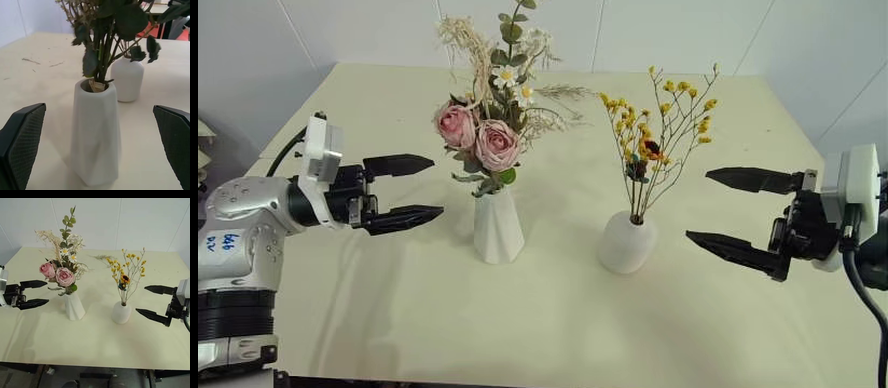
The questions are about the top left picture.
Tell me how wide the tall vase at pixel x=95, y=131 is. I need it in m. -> 0.057 metres
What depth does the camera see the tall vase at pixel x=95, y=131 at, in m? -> 0.178 metres
